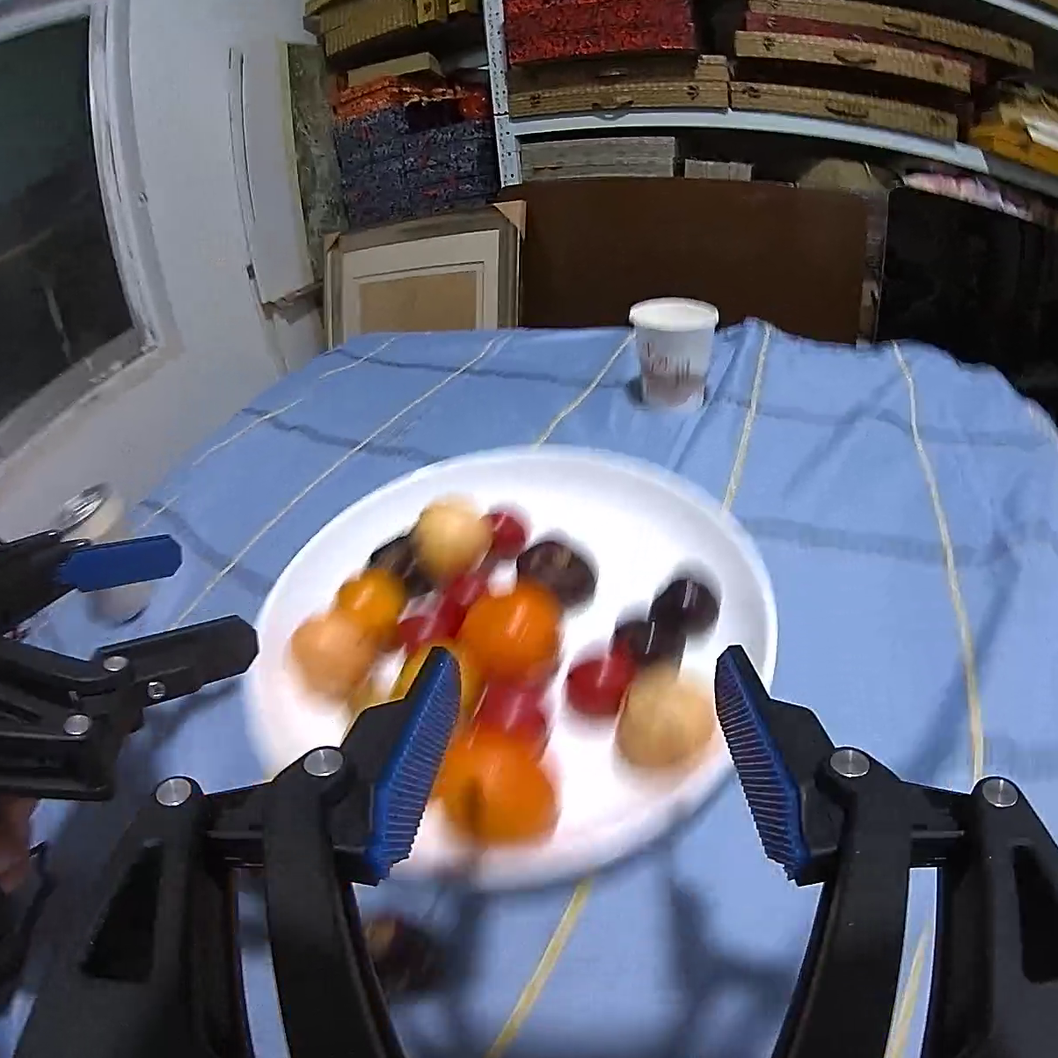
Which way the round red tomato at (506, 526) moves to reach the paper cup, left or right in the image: right.
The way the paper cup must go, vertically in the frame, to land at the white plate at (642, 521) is down.
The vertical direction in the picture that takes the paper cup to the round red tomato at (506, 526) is down.
